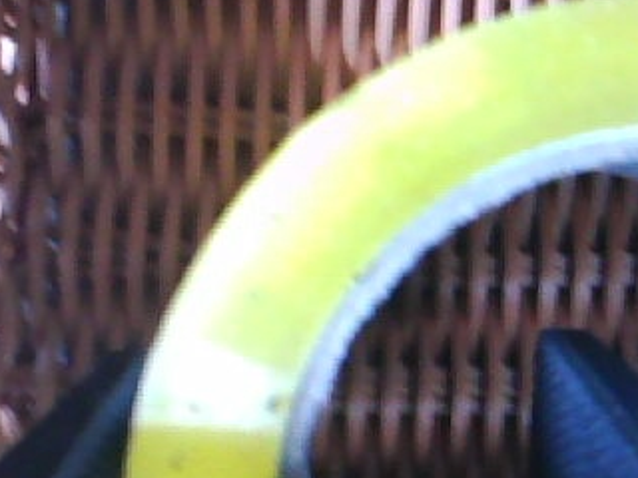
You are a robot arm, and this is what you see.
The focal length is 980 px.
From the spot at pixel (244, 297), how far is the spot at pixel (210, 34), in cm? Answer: about 8.1 centimetres
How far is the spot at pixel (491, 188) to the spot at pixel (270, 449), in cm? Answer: about 3.1 centimetres
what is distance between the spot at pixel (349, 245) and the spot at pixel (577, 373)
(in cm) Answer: about 3.1 centimetres
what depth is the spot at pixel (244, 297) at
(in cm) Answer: about 9.1 centimetres
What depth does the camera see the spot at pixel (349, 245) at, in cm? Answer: about 9.2 centimetres
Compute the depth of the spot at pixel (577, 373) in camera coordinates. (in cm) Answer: about 10.5 centimetres
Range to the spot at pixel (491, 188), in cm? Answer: about 9.0 centimetres
